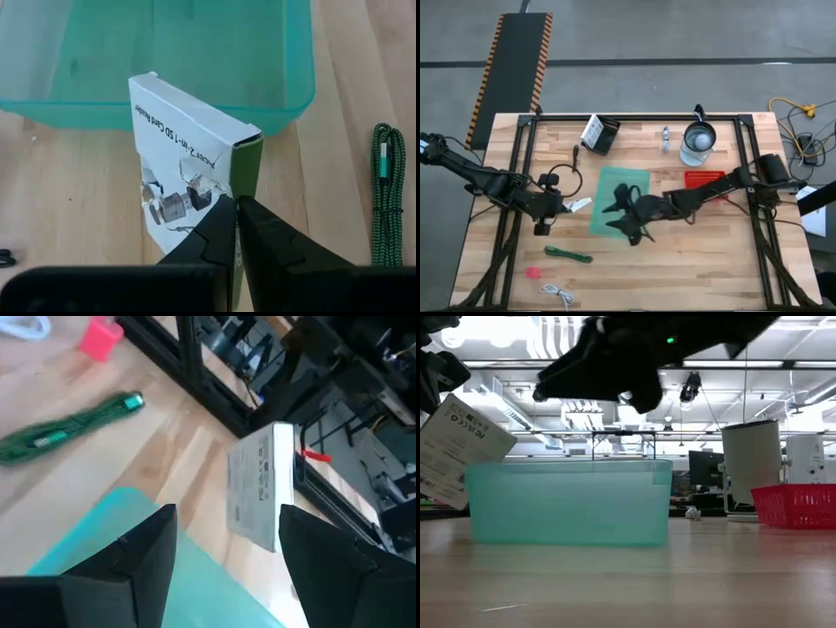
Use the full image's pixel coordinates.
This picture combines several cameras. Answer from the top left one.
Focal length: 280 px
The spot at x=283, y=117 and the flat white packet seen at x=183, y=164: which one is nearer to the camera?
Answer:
The flat white packet seen at x=183, y=164.
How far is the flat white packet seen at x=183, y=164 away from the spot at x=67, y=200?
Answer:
182 millimetres.
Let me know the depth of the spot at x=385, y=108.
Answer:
251 millimetres.
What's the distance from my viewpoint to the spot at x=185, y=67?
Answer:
278 millimetres.
